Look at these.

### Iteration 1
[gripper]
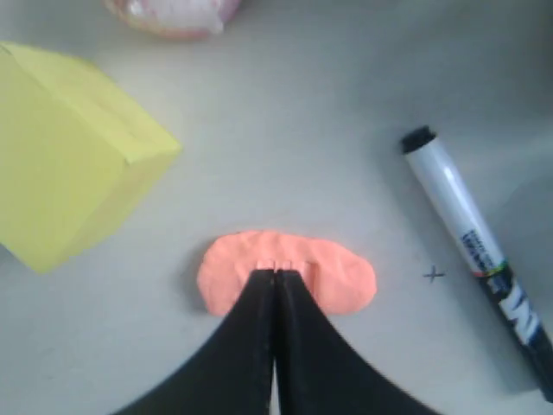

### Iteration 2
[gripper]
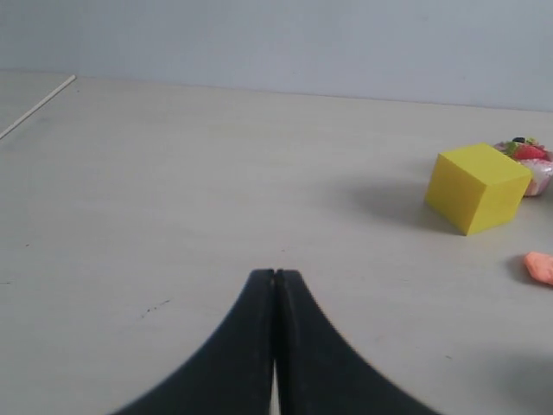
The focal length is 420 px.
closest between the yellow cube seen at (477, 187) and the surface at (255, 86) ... The yellow cube seen at (477, 187).
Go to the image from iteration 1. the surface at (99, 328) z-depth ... 9 in.
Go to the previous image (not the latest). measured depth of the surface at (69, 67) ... 7 in.
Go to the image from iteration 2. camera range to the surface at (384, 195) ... 18 in.
